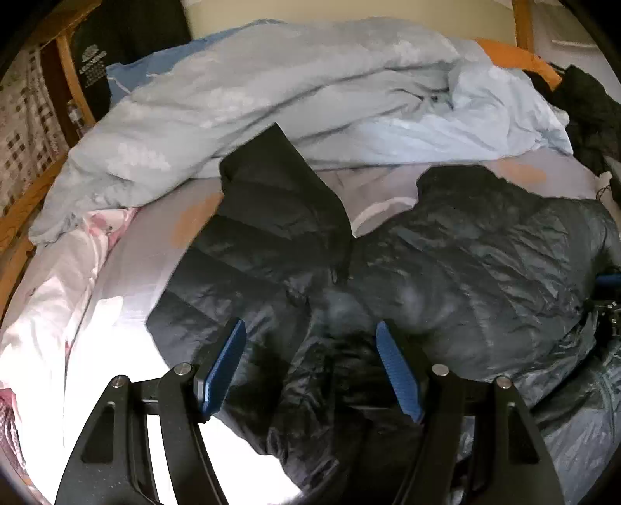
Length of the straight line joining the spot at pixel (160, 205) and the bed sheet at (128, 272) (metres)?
0.177 m or so.
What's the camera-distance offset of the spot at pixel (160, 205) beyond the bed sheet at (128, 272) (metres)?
That's about 0.116 m.
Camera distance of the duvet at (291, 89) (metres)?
That's 0.347 m.
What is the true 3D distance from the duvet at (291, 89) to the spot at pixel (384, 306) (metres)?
That's roughly 0.391 m.
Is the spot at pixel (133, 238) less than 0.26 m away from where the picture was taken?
No.
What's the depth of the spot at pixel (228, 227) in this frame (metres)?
I'd estimate 0.216 m.
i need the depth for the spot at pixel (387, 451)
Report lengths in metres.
Around 0.103 m.
